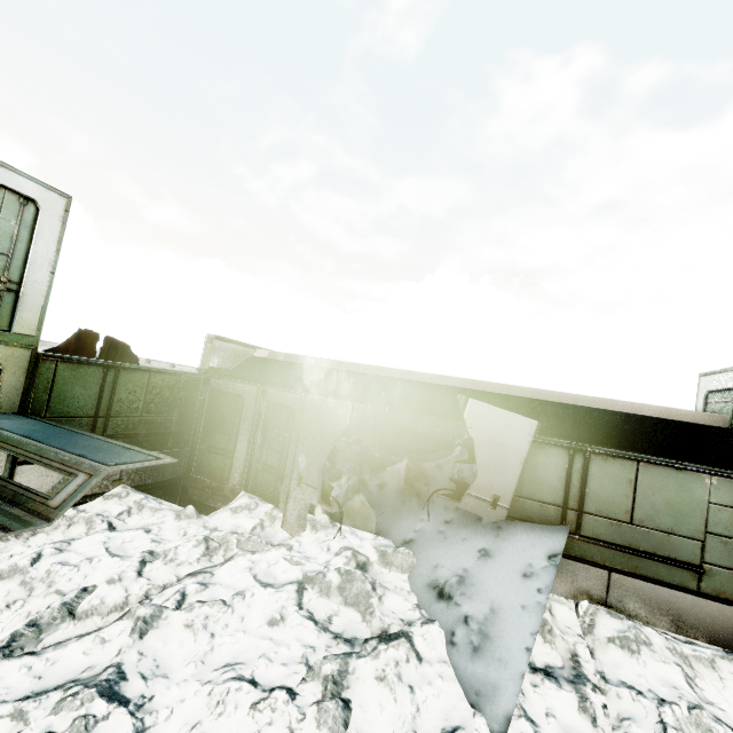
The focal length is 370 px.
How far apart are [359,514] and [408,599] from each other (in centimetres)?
252

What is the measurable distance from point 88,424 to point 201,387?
266 centimetres

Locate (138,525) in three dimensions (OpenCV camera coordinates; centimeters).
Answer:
(-413, 287, 662)

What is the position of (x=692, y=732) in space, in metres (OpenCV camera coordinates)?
(3.42, 3.85, 3.85)

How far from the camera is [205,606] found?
15.3ft

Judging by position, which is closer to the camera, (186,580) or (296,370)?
(186,580)

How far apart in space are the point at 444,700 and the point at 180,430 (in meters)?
7.55

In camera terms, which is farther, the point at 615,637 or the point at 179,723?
the point at 615,637

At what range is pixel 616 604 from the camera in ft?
18.6

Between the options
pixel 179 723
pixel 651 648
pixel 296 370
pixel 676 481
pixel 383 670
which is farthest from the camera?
pixel 296 370

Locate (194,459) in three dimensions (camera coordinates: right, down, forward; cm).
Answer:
(-424, 230, 902)

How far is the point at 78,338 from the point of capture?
22.6 ft

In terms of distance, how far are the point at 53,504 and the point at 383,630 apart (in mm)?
4087

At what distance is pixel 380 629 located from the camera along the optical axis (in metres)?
4.80

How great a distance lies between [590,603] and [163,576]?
6.37 m

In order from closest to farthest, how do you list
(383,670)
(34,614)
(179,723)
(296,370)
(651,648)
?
(179,723)
(383,670)
(34,614)
(651,648)
(296,370)

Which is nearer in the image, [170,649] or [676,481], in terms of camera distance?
[170,649]

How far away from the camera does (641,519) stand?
18.6 feet

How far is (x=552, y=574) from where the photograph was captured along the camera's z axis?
5.17 m

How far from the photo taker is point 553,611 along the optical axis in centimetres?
543

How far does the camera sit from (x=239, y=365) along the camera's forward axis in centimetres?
952

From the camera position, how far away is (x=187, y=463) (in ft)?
30.0

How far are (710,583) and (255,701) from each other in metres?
6.31
